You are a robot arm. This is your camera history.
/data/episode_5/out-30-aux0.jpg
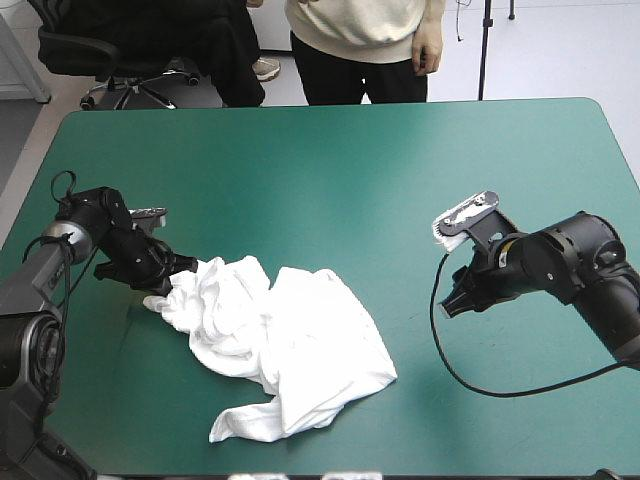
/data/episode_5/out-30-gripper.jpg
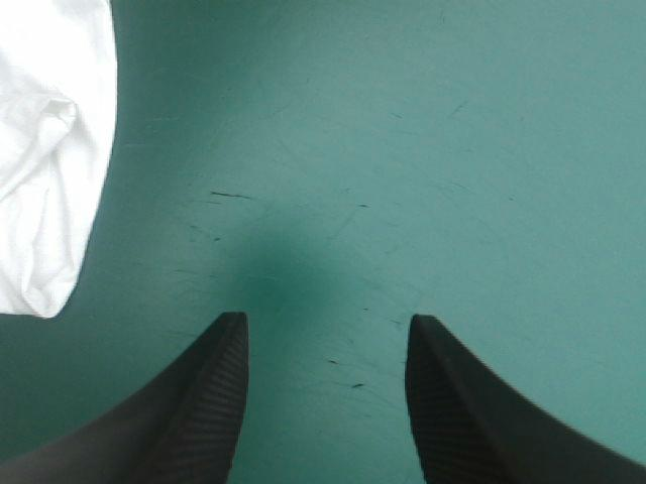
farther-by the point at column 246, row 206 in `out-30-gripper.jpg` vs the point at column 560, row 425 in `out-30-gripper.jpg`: 196 mm.
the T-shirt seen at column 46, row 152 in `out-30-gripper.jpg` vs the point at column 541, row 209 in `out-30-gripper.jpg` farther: The point at column 541, row 209 in `out-30-gripper.jpg`.
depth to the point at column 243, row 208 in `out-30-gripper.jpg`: 272 mm.
